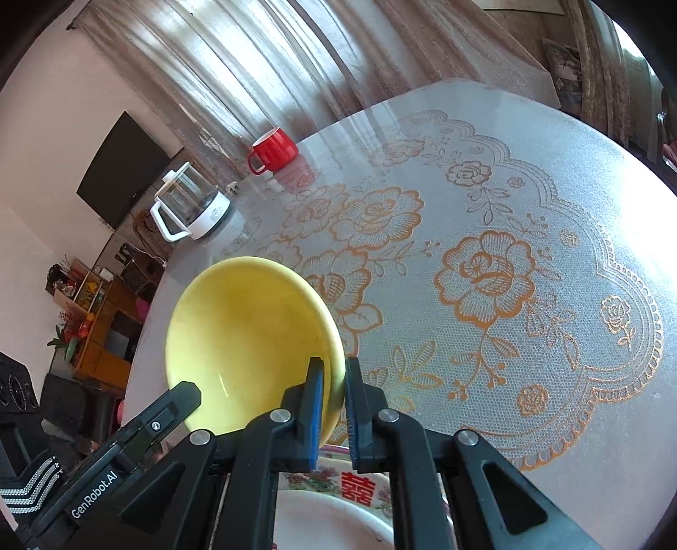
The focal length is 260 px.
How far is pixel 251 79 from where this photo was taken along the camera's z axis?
1124 mm

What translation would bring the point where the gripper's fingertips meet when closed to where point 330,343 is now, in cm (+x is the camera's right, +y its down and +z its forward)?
(-0.2, -1.6, -2.1)

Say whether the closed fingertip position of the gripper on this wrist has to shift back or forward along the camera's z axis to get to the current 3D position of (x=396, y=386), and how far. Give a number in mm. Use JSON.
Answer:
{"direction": "forward", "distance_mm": 43}

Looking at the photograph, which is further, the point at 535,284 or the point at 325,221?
the point at 325,221

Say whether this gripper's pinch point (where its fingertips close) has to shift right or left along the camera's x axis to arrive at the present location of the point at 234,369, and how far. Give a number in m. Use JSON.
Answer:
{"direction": "left", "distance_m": 0.064}

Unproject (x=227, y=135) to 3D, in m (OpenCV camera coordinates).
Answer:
(-0.712, -1.090, 1.414)

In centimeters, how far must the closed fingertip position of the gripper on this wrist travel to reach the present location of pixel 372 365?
7.0

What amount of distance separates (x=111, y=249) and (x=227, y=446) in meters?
2.97

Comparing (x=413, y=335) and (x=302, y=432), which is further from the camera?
(x=413, y=335)

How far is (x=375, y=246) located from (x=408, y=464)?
0.744 ft

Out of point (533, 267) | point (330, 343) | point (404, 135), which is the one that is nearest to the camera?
point (330, 343)

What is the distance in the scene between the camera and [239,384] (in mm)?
153

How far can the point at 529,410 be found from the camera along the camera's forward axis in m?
0.11

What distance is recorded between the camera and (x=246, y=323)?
155 millimetres

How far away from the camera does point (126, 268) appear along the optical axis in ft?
6.62

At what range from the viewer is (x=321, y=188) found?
39.2 cm

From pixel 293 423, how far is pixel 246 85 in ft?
5.90

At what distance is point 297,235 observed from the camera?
34.6cm

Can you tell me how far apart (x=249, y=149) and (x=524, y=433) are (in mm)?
1907

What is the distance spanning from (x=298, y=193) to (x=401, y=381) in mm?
362

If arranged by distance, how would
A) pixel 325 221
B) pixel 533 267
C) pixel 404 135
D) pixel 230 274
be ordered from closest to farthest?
1. pixel 230 274
2. pixel 533 267
3. pixel 325 221
4. pixel 404 135

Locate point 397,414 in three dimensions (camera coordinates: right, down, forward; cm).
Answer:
(2.1, 3.8, 7.5)

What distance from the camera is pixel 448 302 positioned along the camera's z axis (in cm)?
18.6

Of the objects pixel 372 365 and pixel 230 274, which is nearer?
pixel 230 274

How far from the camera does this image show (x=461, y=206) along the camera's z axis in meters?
0.23

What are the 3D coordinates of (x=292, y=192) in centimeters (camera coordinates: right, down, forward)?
(-7.2, -18.6, 43.8)

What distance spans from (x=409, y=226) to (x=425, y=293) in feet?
0.28
